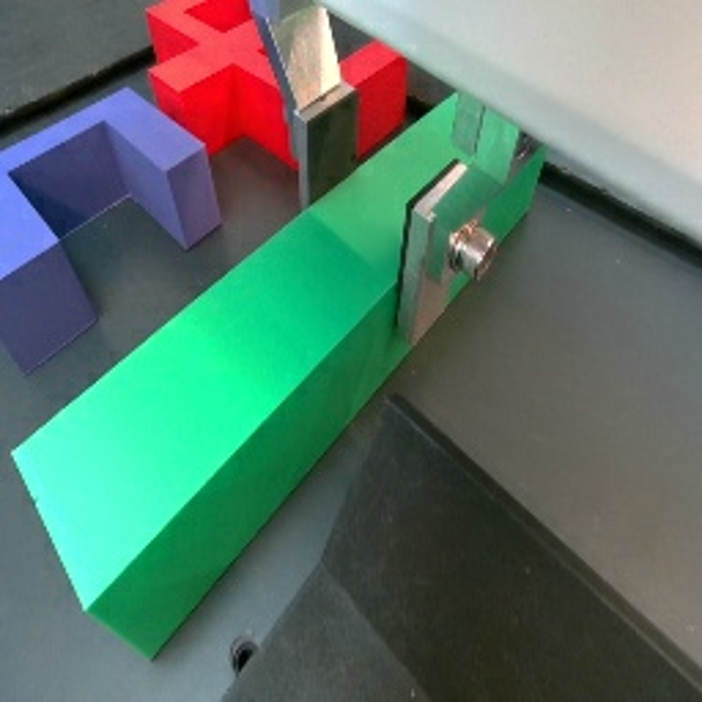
Which is nearest the camera out of the spot at pixel (138, 467) and the spot at pixel (360, 80)? Answer: The spot at pixel (138, 467).
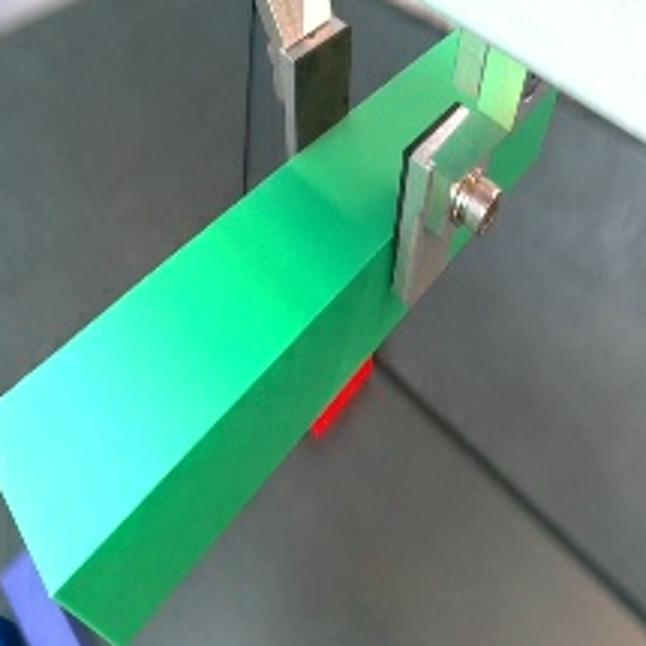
Which is nearest the camera out of the spot at pixel (419, 587) and the spot at pixel (4, 371)? Answer: The spot at pixel (419, 587).
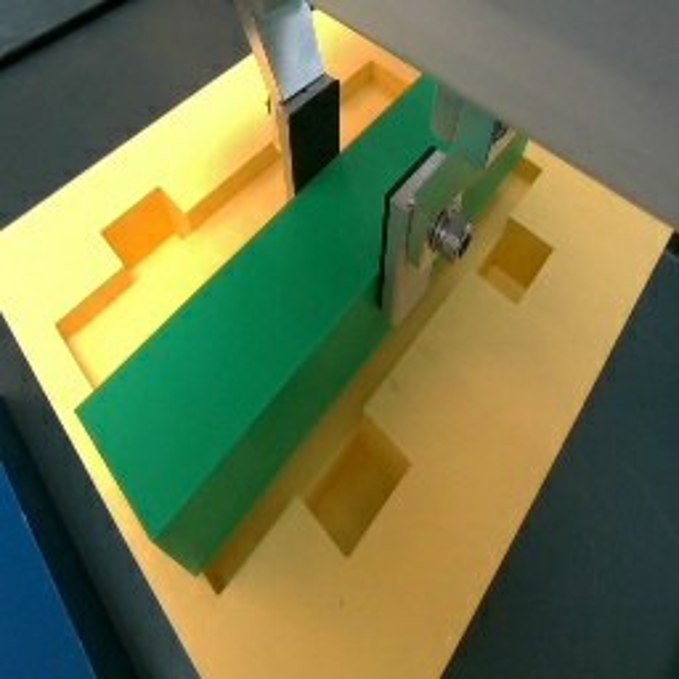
Which is nearest the camera out of the spot at pixel (308, 335) and the spot at pixel (54, 51)? Answer: The spot at pixel (308, 335).
